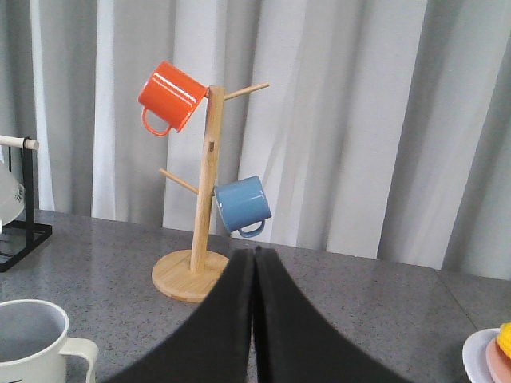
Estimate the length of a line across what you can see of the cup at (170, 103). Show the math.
Physical size ≈ 6.8 cm
Edges: (144, 86), (189, 116)
Size in the image = √((189 − 144)² + (116 − 86)²) = 54 px
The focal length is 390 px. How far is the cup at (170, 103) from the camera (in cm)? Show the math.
Distance from the camera = focal length × physical size / size in the image = 390 × 6.8 / 54 = 49.1 cm
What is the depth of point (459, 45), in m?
0.612
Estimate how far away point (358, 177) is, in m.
0.686
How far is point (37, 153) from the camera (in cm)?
71.6
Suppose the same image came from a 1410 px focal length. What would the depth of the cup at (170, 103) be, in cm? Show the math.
Distance from the camera = focal length × physical size / size in the image = 1410 × 6.8 / 54 = 177.6 cm
